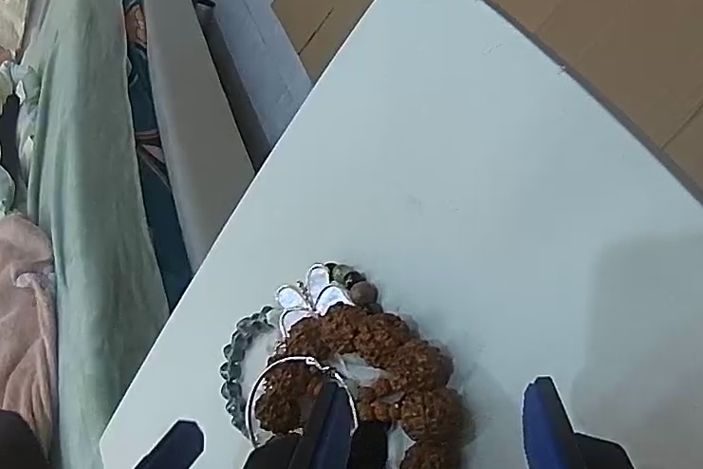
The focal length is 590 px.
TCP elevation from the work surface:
5.6 cm
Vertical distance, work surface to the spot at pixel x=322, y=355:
1.8 cm
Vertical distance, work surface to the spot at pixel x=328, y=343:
2.0 cm
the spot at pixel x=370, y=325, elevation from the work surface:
1.7 cm
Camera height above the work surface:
15.7 cm
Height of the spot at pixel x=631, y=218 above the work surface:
0.0 cm
